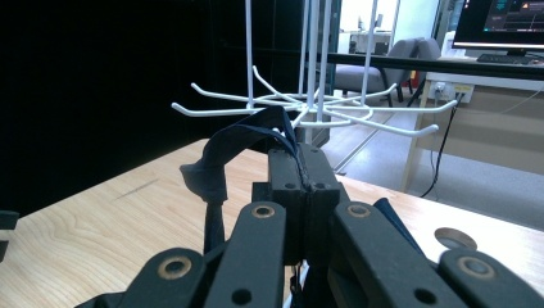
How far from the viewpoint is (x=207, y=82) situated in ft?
4.849

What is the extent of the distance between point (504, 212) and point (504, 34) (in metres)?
0.925

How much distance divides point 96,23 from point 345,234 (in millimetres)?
1228

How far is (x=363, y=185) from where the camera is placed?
19.63 inches

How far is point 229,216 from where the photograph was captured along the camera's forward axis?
1.375 feet

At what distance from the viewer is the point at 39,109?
906 mm

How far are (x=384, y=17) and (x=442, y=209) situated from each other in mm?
4293

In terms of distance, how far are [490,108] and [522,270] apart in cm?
114.6

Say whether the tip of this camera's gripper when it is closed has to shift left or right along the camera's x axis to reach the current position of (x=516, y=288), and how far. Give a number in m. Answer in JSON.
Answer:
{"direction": "right", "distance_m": 0.034}

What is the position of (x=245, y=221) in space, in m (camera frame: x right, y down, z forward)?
(-0.006, 0.016, 0.067)

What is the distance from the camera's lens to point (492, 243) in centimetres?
36.8

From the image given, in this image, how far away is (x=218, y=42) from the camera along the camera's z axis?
1.394m

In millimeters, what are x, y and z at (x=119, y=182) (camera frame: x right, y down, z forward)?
(-277, 53, 507)

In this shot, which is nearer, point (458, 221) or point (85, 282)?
point (85, 282)

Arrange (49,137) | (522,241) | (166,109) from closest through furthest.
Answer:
1. (522,241)
2. (49,137)
3. (166,109)

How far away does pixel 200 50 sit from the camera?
1420 millimetres

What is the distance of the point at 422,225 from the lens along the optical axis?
0.401 meters

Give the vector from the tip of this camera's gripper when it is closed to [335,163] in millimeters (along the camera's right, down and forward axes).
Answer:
(445, 64, 1868)

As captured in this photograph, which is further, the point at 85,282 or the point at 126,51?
the point at 126,51

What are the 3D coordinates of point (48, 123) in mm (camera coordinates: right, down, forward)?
(-756, -101, 936)

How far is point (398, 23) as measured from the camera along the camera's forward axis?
3.922m

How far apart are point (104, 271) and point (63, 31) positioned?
3.079 feet

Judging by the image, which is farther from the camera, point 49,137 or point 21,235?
point 49,137

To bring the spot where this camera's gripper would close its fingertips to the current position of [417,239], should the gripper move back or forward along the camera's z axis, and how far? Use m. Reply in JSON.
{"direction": "forward", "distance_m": 0.263}

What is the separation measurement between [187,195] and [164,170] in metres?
0.117

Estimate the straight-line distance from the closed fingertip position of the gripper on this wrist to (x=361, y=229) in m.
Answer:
0.051

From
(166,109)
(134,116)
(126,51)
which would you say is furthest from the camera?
(166,109)
